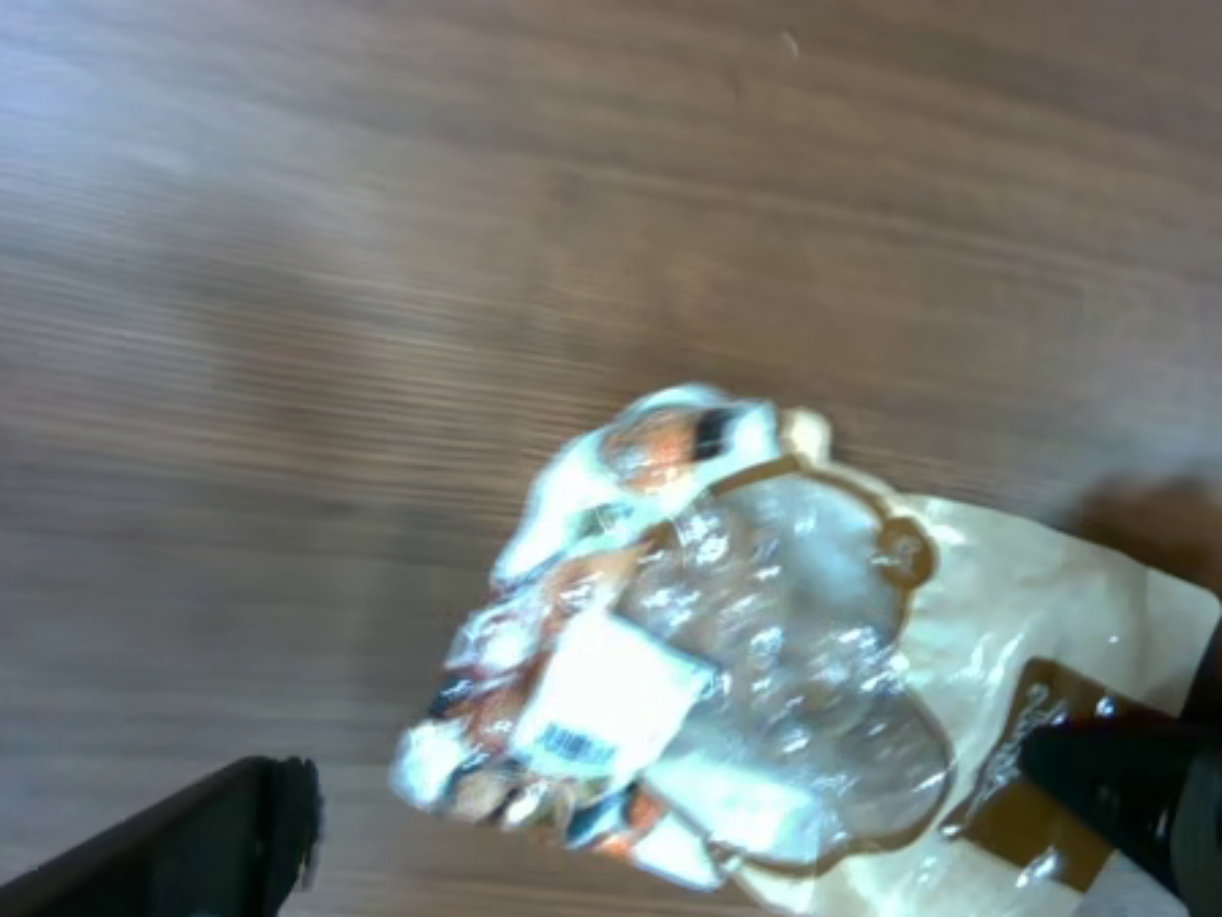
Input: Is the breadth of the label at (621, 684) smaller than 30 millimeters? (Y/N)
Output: N
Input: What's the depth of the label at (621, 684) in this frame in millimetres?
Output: about 263 millimeters
